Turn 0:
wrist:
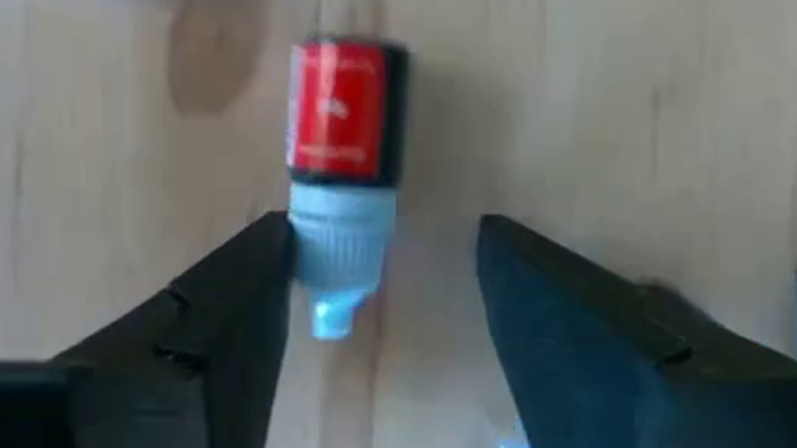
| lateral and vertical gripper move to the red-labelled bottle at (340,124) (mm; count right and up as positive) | [-10, +28] |
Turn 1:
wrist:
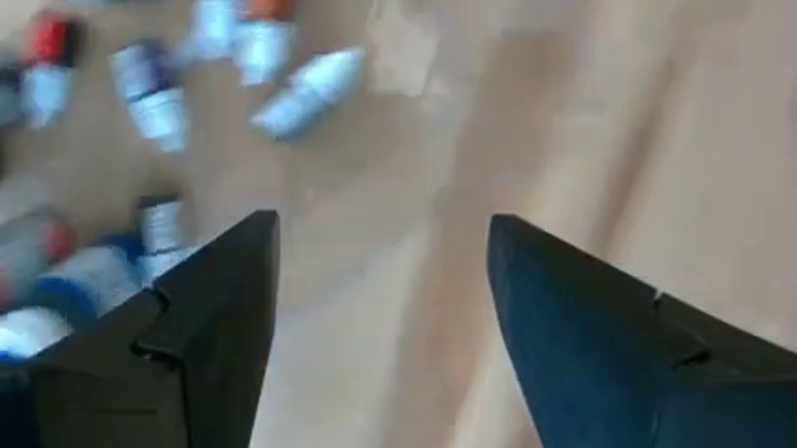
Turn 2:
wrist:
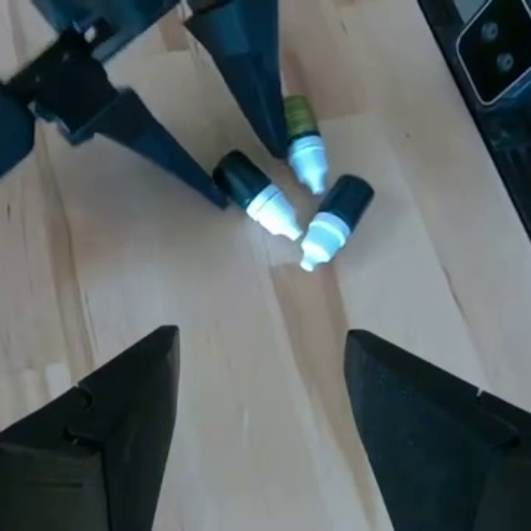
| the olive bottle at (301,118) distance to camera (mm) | 229 |
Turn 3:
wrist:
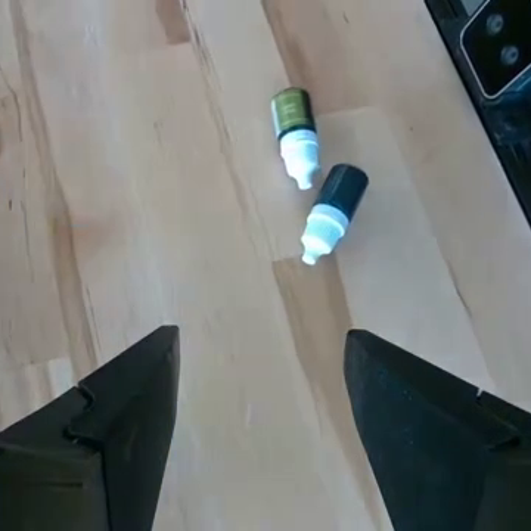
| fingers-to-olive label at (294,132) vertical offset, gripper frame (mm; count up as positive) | +40 |
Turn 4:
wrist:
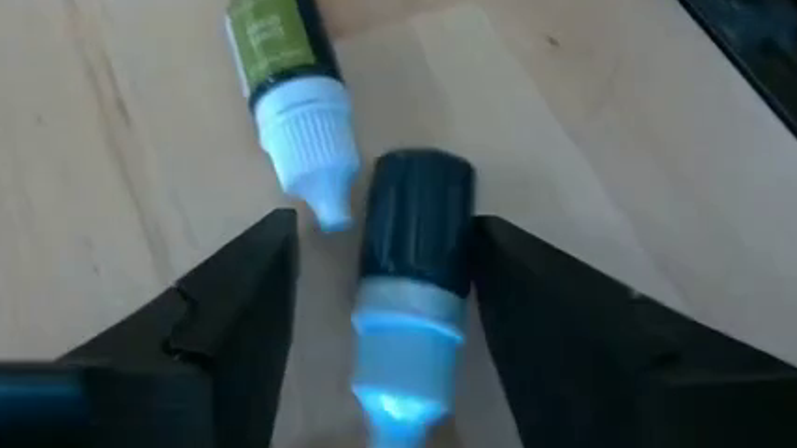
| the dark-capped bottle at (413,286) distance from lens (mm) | 95 |
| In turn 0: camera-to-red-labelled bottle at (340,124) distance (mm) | 85 |
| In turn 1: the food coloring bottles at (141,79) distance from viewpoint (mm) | 257 |
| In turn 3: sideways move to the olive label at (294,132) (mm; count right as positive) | +20 |
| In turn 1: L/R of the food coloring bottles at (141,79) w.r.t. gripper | left |
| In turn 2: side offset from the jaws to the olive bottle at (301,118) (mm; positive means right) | +25 |
